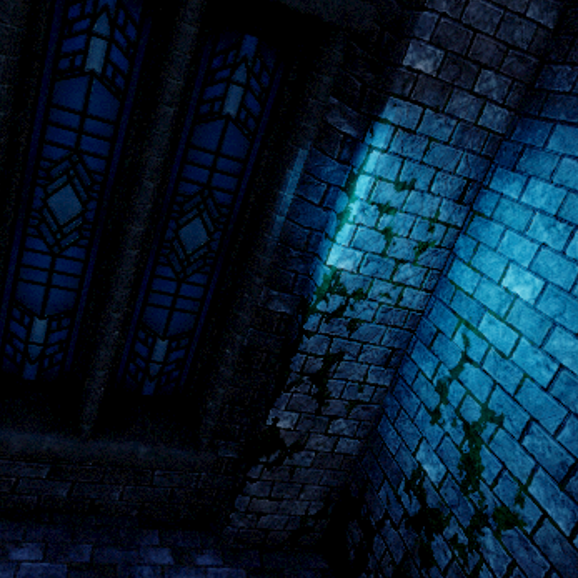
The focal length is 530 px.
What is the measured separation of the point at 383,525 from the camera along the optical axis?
458 cm

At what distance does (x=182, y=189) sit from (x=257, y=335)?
1343 millimetres

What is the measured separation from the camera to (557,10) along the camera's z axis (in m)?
3.66

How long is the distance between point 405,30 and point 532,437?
9.15ft

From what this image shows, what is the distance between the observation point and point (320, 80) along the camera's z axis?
3.63m

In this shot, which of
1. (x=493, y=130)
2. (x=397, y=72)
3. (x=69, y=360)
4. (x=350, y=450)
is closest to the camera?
(x=397, y=72)

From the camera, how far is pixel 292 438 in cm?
464

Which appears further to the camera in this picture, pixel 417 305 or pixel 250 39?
pixel 417 305

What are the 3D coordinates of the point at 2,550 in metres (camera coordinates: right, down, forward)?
(-2.25, 2.04, 4.18)

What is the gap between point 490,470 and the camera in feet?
12.0

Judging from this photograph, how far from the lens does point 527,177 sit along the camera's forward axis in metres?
3.83

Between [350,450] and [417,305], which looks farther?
[350,450]

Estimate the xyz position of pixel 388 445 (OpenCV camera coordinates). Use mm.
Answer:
(861, 1353, 4728)

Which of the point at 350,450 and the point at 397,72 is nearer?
the point at 397,72

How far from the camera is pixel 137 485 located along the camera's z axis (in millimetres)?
4775

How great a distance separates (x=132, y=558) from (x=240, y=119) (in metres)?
3.72

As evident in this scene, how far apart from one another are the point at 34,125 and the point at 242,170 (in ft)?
5.05

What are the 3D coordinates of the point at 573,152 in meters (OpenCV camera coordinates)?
(1.85, -0.90, 3.50)

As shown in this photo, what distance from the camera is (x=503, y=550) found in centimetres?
343

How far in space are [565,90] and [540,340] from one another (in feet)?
5.63

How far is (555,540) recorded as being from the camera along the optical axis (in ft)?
10.2

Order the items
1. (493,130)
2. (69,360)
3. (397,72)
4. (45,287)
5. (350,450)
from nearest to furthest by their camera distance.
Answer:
(397,72)
(493,130)
(45,287)
(69,360)
(350,450)

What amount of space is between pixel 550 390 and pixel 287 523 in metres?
2.83
